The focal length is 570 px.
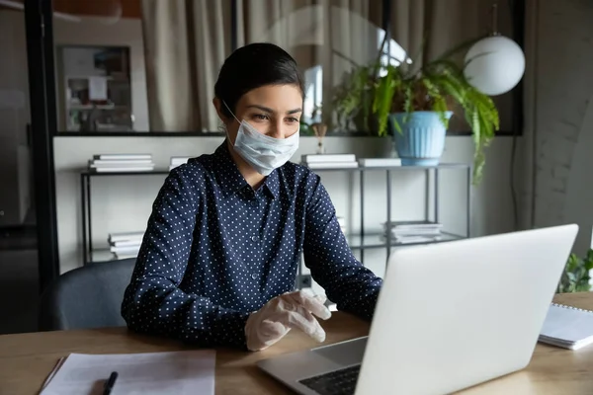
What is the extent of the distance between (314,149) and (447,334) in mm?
2192

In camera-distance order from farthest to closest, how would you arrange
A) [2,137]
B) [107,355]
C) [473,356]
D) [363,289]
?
1. [2,137]
2. [363,289]
3. [107,355]
4. [473,356]

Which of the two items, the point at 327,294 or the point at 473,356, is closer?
the point at 473,356

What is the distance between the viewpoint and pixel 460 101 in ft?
8.80

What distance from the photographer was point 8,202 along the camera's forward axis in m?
2.70

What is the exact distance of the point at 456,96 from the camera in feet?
8.72

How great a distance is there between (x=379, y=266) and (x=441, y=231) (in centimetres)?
37

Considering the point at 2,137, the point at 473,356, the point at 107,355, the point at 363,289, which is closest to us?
the point at 473,356

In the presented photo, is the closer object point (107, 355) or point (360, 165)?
point (107, 355)

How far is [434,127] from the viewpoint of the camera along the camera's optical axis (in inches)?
104

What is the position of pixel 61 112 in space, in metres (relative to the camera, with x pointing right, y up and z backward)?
(-1.07, 0.39, -2.60)

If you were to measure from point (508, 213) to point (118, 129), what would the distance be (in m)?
2.16

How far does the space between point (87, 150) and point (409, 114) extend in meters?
1.48

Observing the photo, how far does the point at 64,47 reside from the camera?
103 inches

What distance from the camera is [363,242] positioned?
2775 mm

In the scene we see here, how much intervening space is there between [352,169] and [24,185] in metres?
1.52

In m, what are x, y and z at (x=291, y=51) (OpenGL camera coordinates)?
(-0.03, 0.75, -2.92)

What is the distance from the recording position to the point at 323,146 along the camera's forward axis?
288 centimetres

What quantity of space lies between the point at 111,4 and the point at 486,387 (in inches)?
98.3

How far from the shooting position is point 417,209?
121 inches

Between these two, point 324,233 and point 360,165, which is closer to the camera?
point 324,233

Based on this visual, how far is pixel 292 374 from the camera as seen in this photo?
0.84m

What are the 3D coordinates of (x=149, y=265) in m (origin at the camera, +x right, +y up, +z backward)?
(-0.28, -0.13, -1.07)
